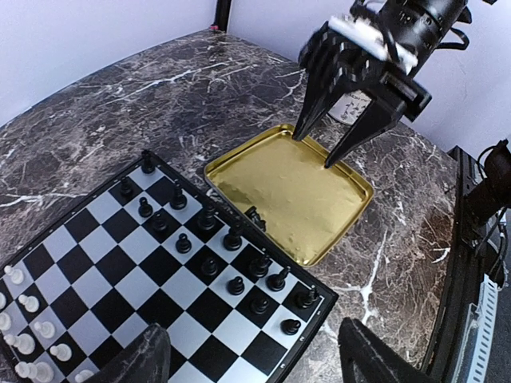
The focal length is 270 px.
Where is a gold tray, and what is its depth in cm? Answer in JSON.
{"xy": [309, 203], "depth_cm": 34.0}
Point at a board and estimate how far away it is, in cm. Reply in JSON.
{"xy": [105, 277], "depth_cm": 22.8}
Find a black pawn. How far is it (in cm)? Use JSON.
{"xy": [184, 245], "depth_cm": 25.3}
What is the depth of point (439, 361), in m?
0.231
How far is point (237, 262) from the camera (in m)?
0.262
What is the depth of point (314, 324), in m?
0.236
